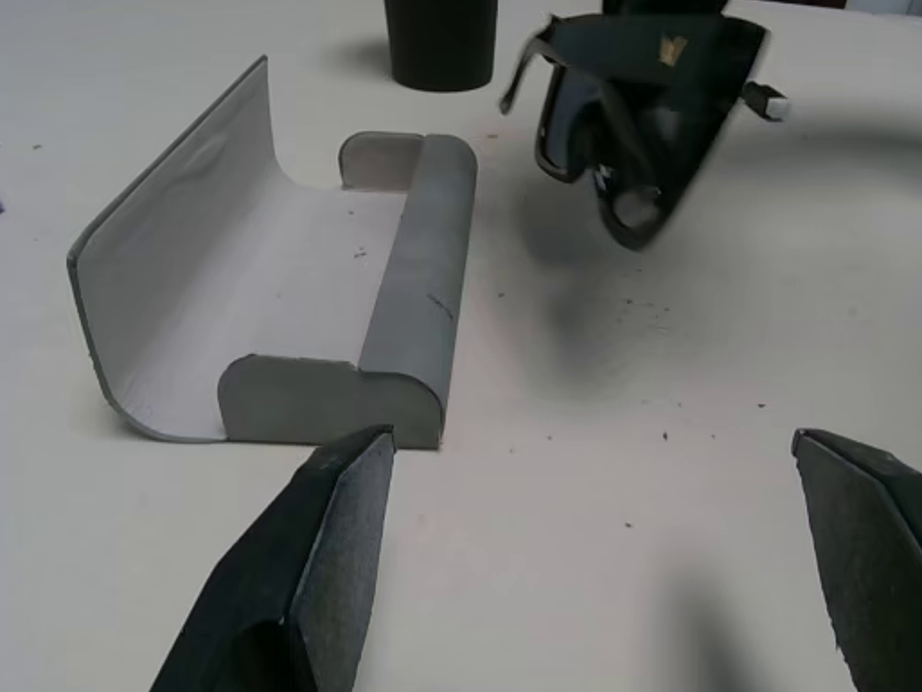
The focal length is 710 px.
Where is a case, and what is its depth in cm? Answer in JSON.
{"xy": [313, 324], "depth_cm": 22.3}
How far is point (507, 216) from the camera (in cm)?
28.6
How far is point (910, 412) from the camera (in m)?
0.202
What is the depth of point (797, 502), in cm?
17.4
